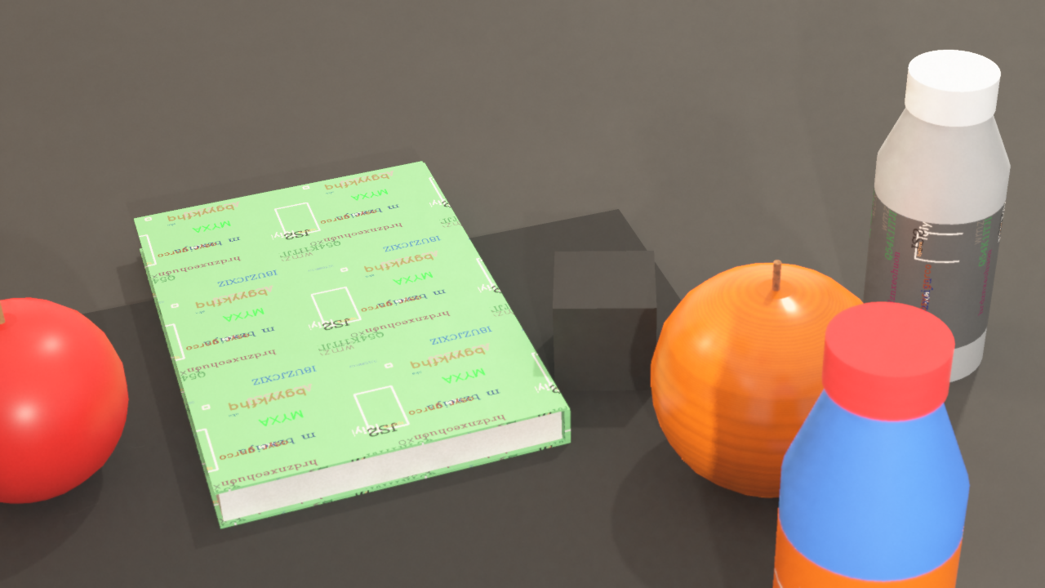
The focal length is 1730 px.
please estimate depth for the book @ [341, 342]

Close to 25 in.

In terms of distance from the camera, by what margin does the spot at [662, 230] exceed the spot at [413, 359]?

About 4 in.

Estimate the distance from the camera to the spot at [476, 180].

It's 30 in away.

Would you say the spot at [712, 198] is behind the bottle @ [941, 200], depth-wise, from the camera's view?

Yes

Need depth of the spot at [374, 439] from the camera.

Somewhere near 23 in.

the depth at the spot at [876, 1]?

Roughly 35 in from the viewpoint.

